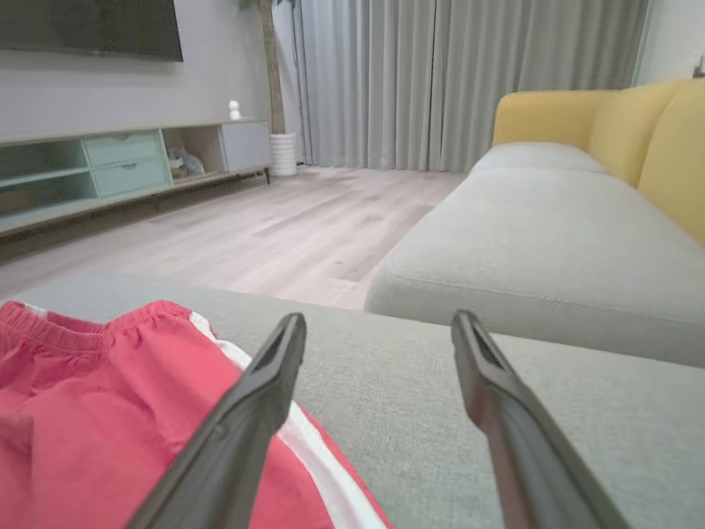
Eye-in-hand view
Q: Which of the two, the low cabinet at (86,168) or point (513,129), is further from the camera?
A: point (513,129)
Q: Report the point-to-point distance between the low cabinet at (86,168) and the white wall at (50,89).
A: 0.52 m
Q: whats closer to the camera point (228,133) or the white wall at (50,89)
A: the white wall at (50,89)
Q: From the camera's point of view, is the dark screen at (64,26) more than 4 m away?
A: no
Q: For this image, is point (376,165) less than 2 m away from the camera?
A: no
